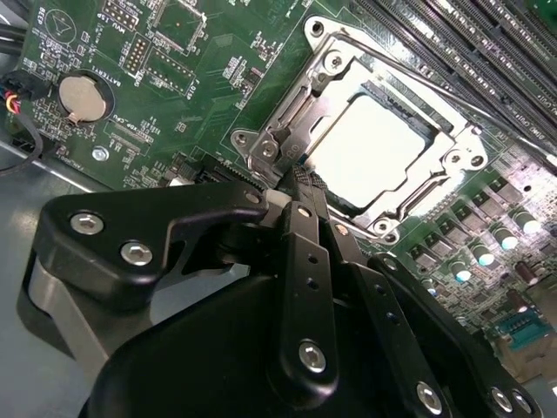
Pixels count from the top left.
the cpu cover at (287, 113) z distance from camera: 15 centimetres
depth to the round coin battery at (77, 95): 15 centimetres
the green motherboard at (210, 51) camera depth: 14 centimetres
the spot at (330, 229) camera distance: 12 centimetres
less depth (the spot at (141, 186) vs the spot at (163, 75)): the spot at (163, 75)
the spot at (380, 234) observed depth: 18 centimetres
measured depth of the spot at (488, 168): 16 centimetres
